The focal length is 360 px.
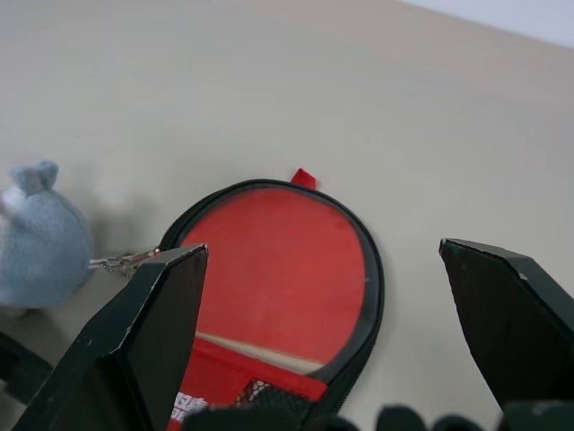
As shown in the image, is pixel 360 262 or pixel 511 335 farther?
pixel 360 262

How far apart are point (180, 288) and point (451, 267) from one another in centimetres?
7.2

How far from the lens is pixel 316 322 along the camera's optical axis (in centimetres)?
24.1

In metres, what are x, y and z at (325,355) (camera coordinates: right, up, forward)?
(0.028, -0.091, 0.229)

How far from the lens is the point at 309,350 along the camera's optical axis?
231 mm

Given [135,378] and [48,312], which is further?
[48,312]

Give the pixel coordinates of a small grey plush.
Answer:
[40, 235]

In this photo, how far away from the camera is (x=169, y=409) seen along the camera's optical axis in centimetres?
7.4

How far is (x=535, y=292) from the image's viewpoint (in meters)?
0.07

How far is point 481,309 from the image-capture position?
0.08 m

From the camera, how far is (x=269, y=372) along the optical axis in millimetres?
218

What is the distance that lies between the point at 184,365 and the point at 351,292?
0.606ft

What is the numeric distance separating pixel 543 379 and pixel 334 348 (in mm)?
177

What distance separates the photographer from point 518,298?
2.75 inches

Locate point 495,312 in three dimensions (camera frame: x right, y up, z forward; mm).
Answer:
(47, -21, 77)

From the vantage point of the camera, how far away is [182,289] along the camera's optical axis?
0.08 m

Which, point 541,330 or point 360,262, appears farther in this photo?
point 360,262

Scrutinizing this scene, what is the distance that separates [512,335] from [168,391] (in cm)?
7.2
